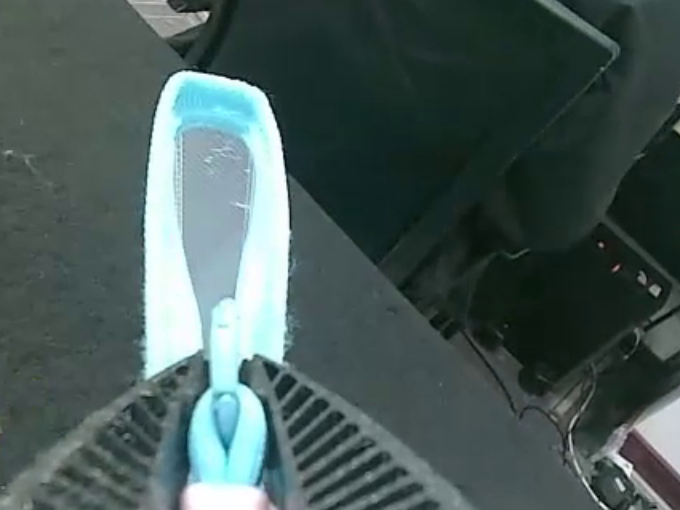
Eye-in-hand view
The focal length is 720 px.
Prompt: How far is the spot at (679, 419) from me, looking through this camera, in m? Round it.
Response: 1.60 m

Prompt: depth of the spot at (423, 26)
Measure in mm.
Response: 660 mm

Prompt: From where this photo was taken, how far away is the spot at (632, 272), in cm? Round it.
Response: 138 cm

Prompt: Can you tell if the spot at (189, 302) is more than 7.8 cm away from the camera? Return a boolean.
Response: true

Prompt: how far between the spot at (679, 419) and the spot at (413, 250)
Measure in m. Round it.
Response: 1.11 m

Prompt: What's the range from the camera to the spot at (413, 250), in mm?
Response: 774 mm

